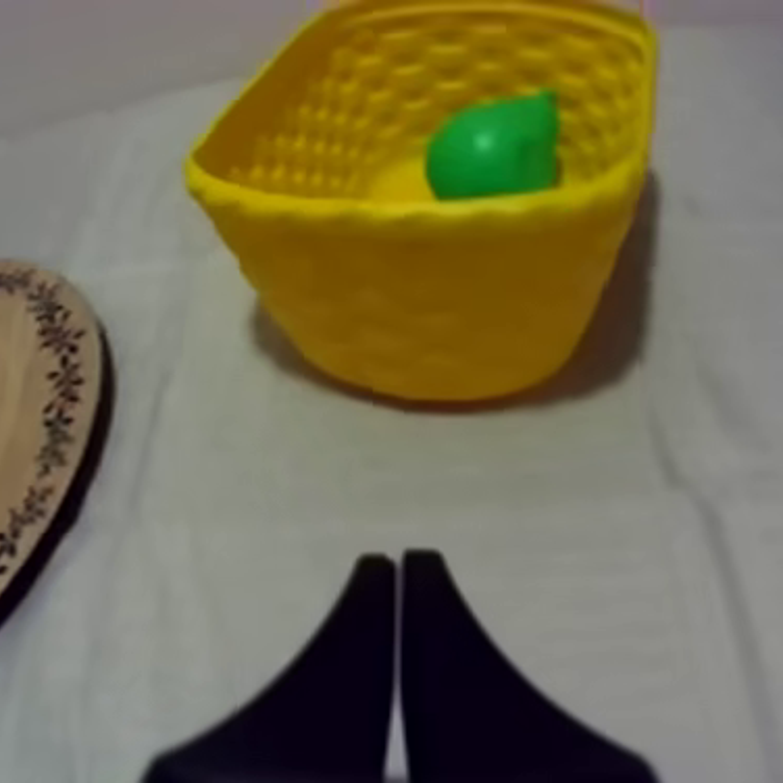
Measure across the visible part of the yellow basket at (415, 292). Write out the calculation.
True size: about 16.0 cm
Edges: (196, 200), (638, 200)
Size in the image = 638 - 196 = 442 px
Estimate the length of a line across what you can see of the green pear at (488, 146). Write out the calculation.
True size: about 6.7 cm
Edges: (427, 154), (558, 138)
Size in the image = sqrt((558 - 427)^2 + (154 - 138)^2) = 132 px
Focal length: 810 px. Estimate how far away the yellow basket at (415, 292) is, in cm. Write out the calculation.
Depth = focal length * true size / size in the image = 810 * 16.0 / 442 = 29.3 cm
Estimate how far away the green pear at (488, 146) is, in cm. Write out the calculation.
Depth = focal length * true size / size in the image = 810 * 6.7 / 132 = 41.1 cm
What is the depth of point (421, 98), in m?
0.45
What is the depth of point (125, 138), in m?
0.55
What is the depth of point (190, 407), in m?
0.36
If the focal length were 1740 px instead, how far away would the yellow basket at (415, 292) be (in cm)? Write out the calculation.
Depth = focal length * true size / size in the image = 1740 * 16.0 / 442 = 63.0 cm
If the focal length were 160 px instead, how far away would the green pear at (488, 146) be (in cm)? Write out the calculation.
Depth = focal length * true size / size in the image = 160 * 6.7 / 132 = 8.1 cm
